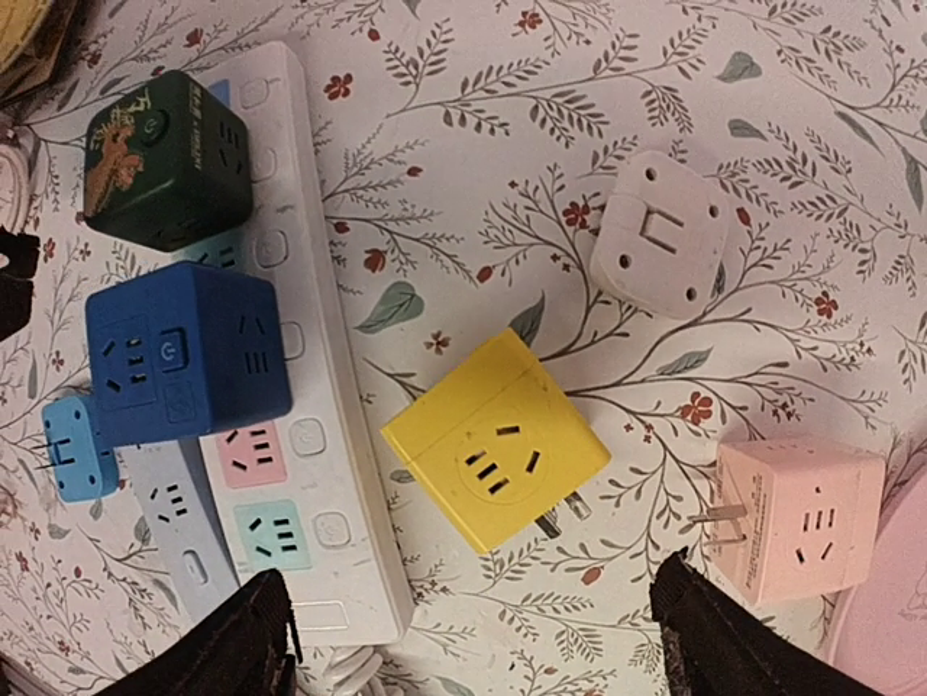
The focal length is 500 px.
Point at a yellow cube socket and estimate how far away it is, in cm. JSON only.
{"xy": [497, 442], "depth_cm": 16.3}
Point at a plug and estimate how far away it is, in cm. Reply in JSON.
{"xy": [661, 239], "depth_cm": 19.0}
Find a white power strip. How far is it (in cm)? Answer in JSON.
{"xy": [297, 489], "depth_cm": 20.1}
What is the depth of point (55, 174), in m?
0.258
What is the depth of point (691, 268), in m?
0.194
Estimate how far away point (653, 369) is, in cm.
21.5
